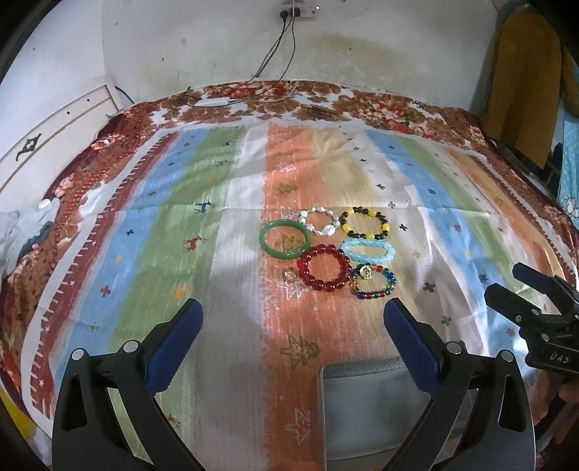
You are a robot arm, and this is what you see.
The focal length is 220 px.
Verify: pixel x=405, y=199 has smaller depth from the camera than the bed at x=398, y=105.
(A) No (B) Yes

B

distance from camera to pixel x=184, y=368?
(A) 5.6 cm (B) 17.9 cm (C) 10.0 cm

B

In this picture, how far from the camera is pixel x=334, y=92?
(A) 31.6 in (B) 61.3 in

A

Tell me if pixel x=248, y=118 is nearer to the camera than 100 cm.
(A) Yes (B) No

A

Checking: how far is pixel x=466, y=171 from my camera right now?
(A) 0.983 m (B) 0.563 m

B

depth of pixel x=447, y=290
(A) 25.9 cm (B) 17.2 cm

A

